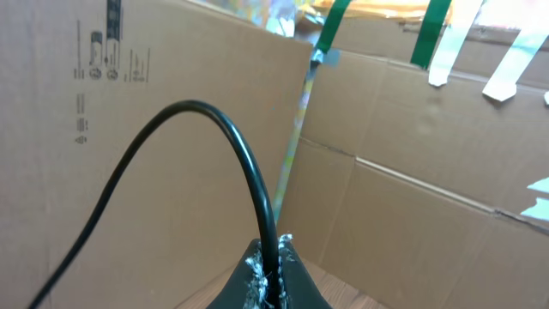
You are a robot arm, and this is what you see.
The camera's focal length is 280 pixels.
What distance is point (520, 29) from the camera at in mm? 635 mm
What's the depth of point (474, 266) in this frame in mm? 769 mm
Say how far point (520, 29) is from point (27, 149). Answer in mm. 974 mm
